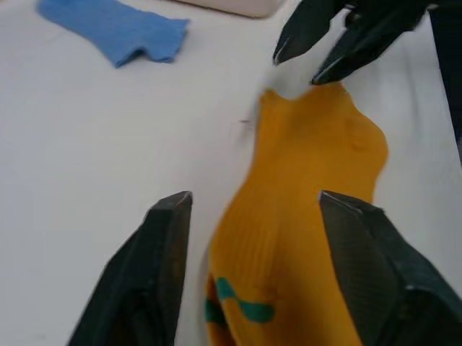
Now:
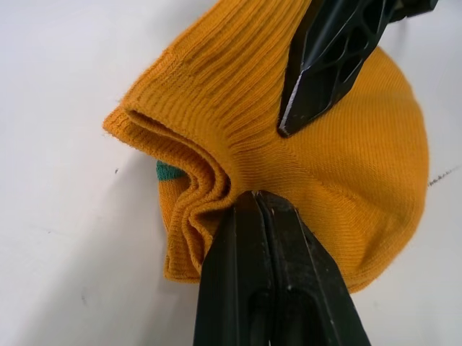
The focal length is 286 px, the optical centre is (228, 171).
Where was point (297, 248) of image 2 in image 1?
on the gripper
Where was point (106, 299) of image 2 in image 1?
out of view
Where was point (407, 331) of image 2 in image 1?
out of view
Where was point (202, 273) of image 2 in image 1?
on the gripper
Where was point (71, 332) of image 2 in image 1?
out of view
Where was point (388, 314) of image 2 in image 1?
out of view
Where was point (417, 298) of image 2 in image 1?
out of view
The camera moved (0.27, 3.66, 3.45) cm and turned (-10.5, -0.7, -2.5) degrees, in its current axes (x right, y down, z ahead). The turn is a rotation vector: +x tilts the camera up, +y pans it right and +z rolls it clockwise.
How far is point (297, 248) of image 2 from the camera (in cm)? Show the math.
Match in image 1: it moves with the camera, so can't triangulate
Depth ≈ 6.5 cm
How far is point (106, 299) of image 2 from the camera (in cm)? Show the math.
Match in image 1: out of view, so can't triangulate
Depth ≈ 9.1 cm
